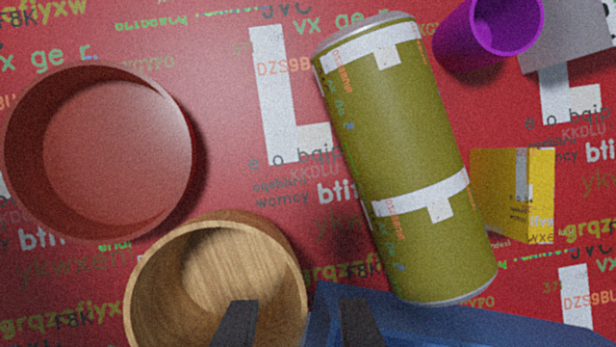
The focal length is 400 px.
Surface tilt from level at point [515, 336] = 90°
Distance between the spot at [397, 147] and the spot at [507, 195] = 6 centimetres
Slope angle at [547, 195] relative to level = 0°
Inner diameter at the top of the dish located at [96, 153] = 8 centimetres
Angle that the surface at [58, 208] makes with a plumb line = 9°
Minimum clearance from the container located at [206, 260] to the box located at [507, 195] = 10 centimetres
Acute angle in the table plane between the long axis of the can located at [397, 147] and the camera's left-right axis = 70°
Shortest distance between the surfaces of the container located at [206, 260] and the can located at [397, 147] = 4 centimetres
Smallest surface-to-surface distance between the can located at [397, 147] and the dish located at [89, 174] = 7 centimetres
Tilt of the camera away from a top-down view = 6°
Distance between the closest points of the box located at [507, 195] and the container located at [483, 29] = 4 centimetres
